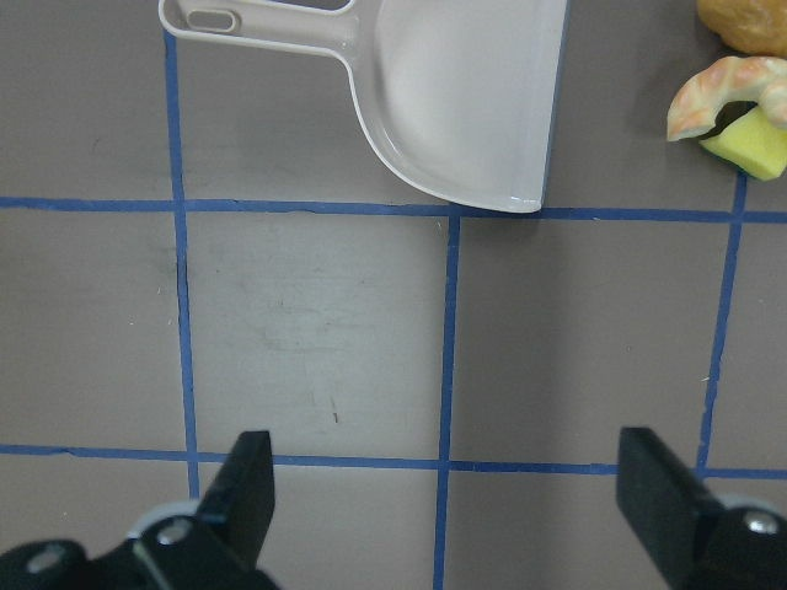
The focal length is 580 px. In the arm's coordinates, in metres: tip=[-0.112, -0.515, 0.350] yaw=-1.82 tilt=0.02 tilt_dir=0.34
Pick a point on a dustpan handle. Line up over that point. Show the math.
Dustpan handle: at (258, 23)
Where the gripper would land: (429, 261)
Gap right in the picture ≈ -0.116 m
Gap up in the picture ≈ 0.176 m
Picture right, in the arm's axes = (cos(yaw), sin(yaw)) = (cos(-1.82), sin(-1.82)) = (-0.247, -0.969)
Picture up, in the arm's axes = (-sin(yaw), cos(yaw)) = (0.969, -0.247)
Move = gap right × picture right + gap up × picture up = -0.116 × (-0.247, -0.969) + 0.176 × (0.969, -0.247) = (0.199, 0.069) m
Target = tip + move = (-0.112, -0.515) + (0.199, 0.069) = (0.087, -0.446) m
Length of the move = √(0.199² + 0.069²) = 0.211 m
Already lined up (within 0.02 m)? 0.211 ≥ 0.02, so no
